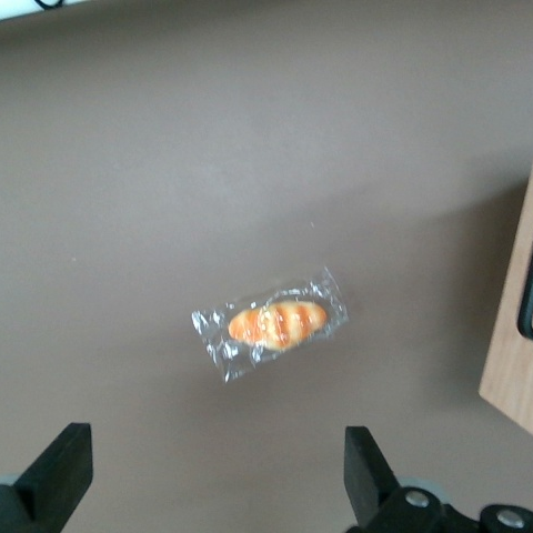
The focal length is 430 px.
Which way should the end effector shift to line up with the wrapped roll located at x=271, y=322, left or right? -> right
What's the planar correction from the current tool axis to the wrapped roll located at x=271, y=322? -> 0.045 meters to the right / 0.075 meters down
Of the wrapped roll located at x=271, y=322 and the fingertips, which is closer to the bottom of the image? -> the fingertips
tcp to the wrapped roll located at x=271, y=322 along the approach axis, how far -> 0.379 meters
